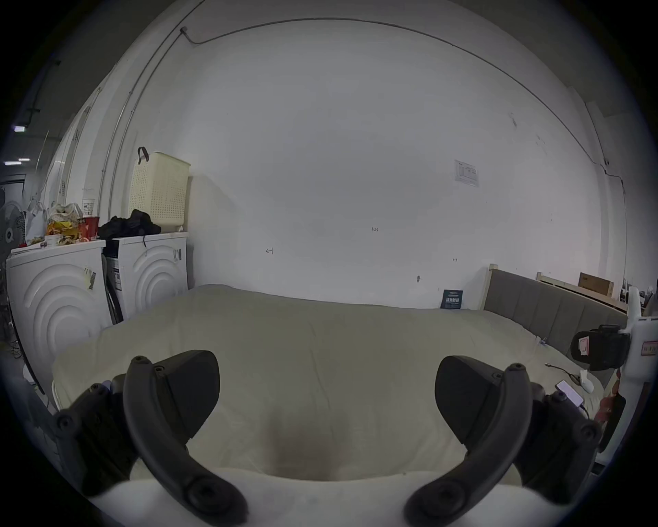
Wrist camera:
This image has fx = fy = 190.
The point at (162, 282) is at a depth of 86.8 cm.
Of the two, the point at (432, 404) and the point at (169, 266), the one nearest the camera is the point at (432, 404).
From the viewpoint of this photo, the point at (434, 288) is 120.4 cm away.
Between the point at (261, 247) and the point at (377, 348), the greater distance from the camera belongs to the point at (261, 247).
